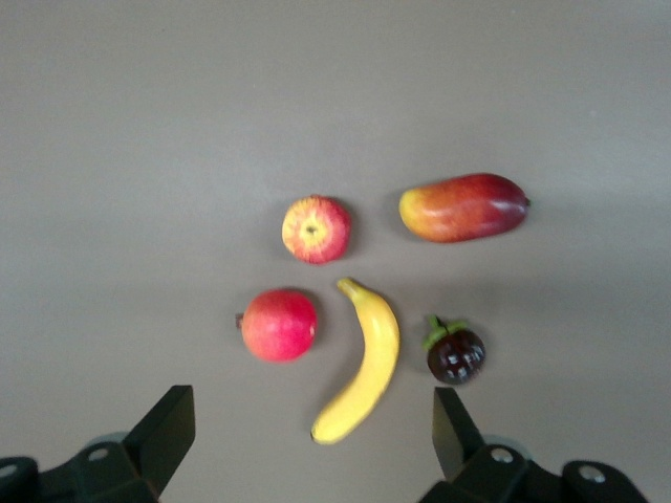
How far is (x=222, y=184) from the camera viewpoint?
0.47 metres

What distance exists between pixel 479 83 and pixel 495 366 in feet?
1.00

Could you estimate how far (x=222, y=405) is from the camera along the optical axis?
0.51 m

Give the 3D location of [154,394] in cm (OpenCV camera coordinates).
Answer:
(-23.5, 17.7, 51.6)

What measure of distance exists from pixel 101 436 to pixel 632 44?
76.0 cm

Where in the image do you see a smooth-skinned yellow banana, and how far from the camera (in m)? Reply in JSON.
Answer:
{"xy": [367, 367], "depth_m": 0.436}

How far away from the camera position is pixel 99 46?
0.46 metres

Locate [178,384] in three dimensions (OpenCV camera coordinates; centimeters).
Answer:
(-20.2, 16.1, 50.9)

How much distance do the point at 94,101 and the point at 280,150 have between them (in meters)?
0.23

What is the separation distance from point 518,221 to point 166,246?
39.2 centimetres

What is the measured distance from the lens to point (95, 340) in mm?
515

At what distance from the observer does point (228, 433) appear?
50.9cm

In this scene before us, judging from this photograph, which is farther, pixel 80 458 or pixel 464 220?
pixel 464 220

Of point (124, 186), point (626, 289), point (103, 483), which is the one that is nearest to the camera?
point (103, 483)

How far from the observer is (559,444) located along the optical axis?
1.490ft

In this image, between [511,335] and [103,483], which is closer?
[103,483]

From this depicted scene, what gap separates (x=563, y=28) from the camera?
15.61 inches

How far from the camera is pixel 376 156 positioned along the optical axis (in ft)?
1.44

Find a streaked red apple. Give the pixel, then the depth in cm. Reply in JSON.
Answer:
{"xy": [317, 230], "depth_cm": 39.4}
